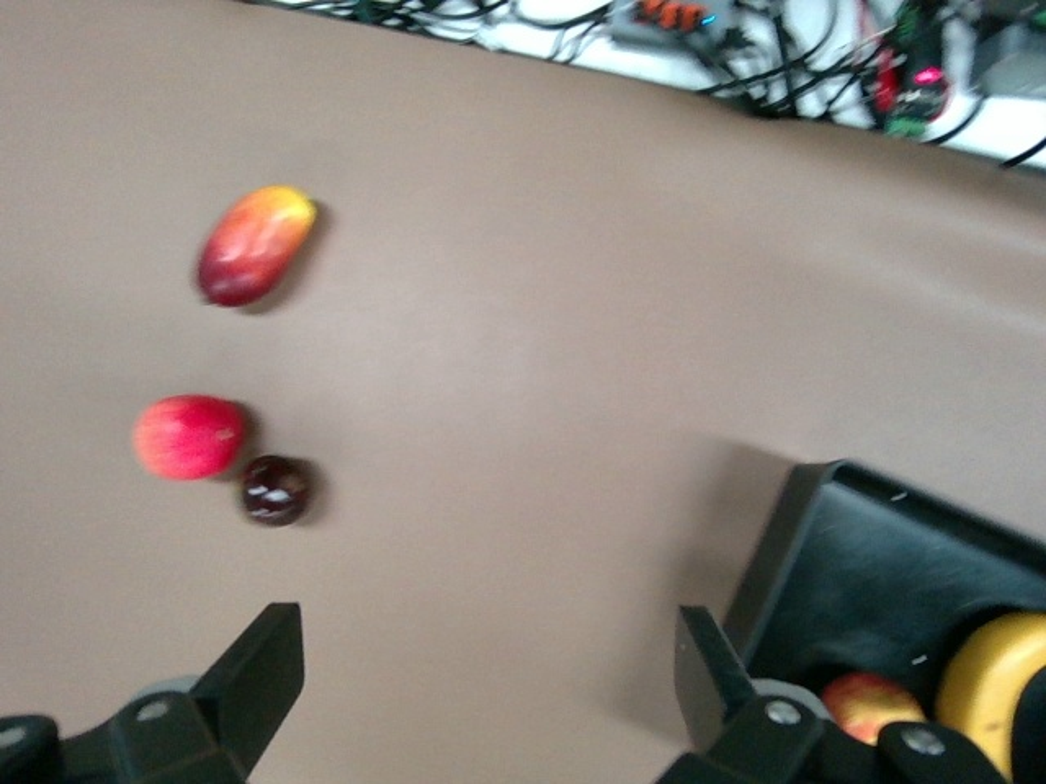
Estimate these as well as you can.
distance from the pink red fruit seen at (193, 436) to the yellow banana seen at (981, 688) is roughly sixty-three centimetres
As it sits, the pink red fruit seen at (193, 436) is seven centimetres tall.
